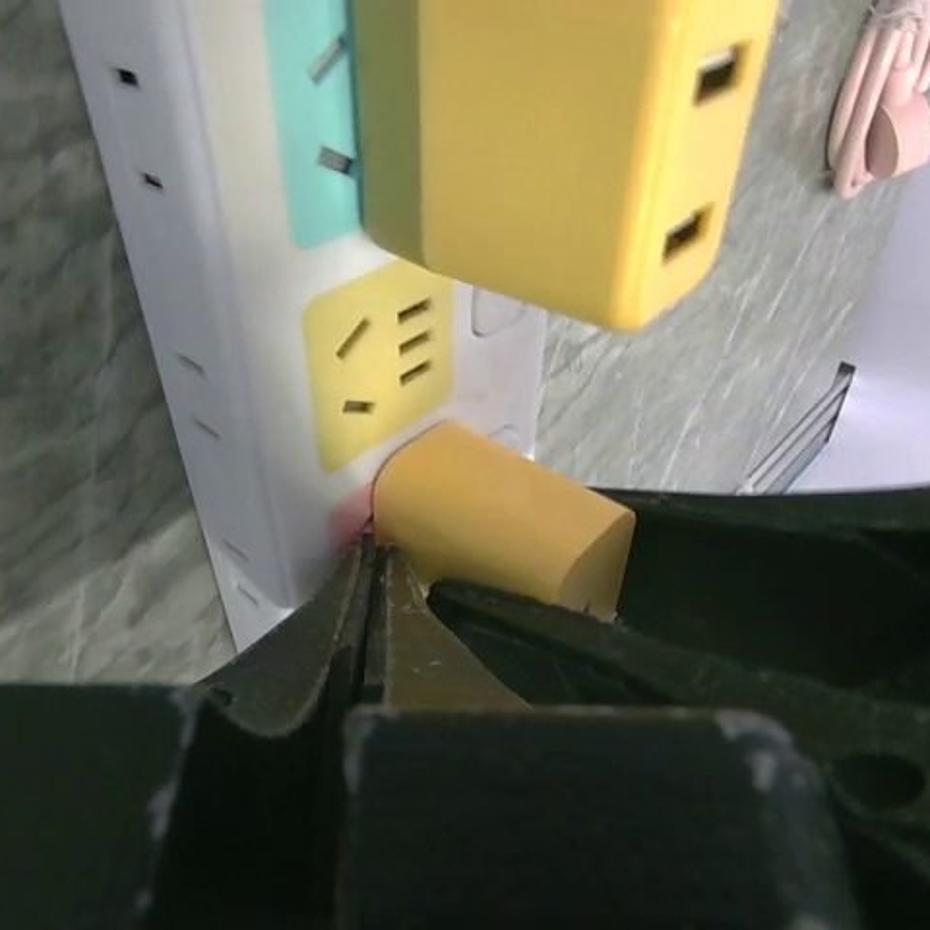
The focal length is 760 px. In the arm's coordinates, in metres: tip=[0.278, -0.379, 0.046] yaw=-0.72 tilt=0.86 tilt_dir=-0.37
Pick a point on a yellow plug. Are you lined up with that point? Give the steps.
Yellow plug: pixel (551, 146)
Going straight down, the gripper lands at: (266, 485)
Offset right in the image: about -0.001 m
Offset up in the image: about 0.082 m
Image right, in the arm's axes = (cos(yaw), sin(yaw)) = (cos(-0.72), sin(-0.72)) = (0.752, -0.659)
Image up, in the arm's axes = (-sin(yaw), cos(yaw)) = (0.659, 0.752)
Move = offset right * image right + offset up * image up = -0.001 * (0.752, -0.659) + 0.082 * (0.659, 0.752) = (0.053, 0.062) m
Target = tip + move = (0.278, -0.379) + (0.053, 0.062) = (0.331, -0.317) m
Distance to move = sqrt(0.053^2 + 0.062^2) = 0.082 m
Lined up (within 0.02 m)? 0.082 >= 0.02, so no
